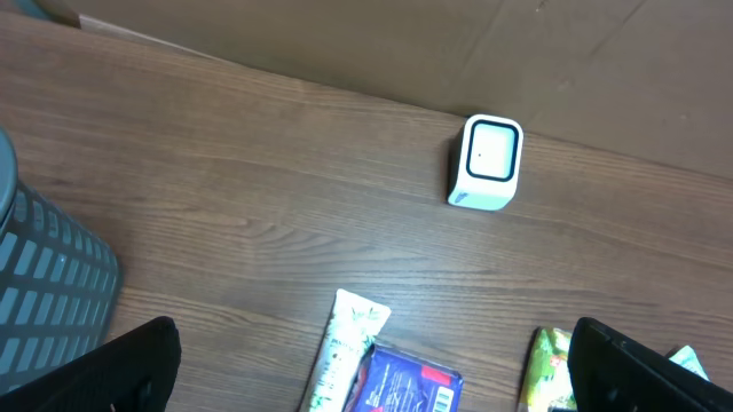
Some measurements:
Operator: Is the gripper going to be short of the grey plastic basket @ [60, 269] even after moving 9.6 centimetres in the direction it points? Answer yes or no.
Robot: yes
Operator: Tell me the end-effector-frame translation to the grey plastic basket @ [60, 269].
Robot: 27.8 centimetres left, then 12.4 centimetres down, then 20.1 centimetres forward
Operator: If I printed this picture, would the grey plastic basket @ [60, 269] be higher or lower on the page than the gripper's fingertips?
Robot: higher
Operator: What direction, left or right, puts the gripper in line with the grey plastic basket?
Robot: left
